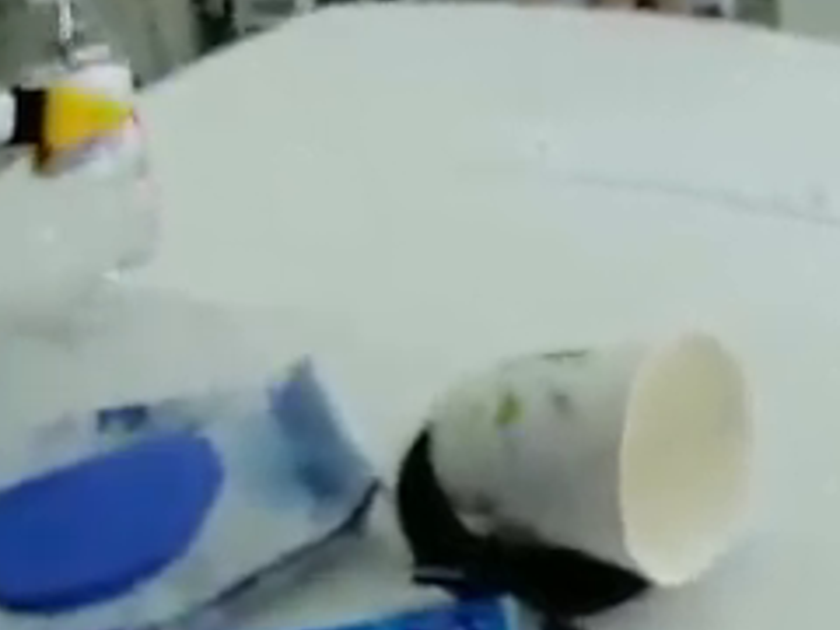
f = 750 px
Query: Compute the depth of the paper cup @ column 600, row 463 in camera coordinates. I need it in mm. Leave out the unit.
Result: 172
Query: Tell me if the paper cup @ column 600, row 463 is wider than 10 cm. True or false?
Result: False
